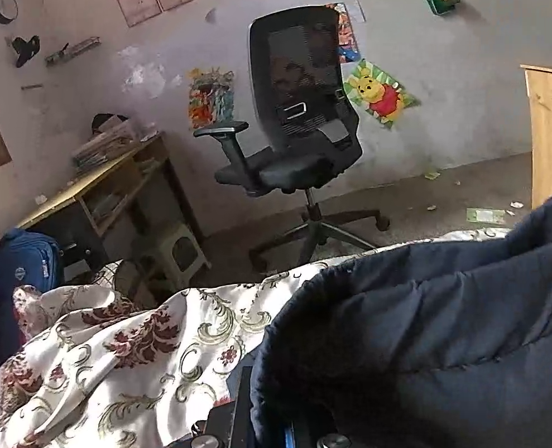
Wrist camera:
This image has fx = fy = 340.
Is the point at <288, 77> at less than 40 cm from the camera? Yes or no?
no
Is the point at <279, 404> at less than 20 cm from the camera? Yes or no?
yes
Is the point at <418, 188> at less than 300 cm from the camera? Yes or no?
yes
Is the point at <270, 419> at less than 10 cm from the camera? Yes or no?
yes
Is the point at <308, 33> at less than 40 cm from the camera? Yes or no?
no
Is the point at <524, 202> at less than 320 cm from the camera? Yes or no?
yes
